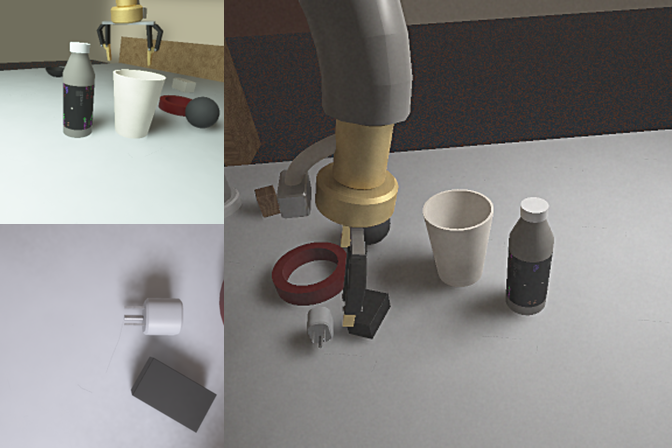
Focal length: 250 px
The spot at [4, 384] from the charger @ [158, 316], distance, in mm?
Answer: About 138 millimetres, straight-line.
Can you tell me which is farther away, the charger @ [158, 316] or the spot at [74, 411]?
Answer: The spot at [74, 411] is further.
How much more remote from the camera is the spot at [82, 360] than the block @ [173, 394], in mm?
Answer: The spot at [82, 360] is farther by 29 millimetres.
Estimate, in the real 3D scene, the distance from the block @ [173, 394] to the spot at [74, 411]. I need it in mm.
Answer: Straight line: 83 millimetres.
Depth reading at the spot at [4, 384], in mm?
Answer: It's roughly 212 millimetres from the lens.
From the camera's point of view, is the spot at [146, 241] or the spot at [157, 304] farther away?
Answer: Looks like the spot at [146, 241].
